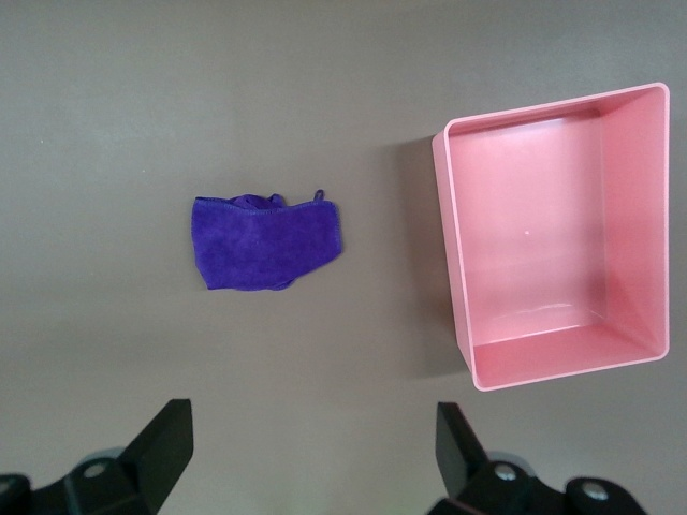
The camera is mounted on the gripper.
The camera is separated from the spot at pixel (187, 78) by 0.505 m.
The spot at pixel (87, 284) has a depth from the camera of 0.559 m.
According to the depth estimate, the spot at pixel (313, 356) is 0.592 m from the camera.
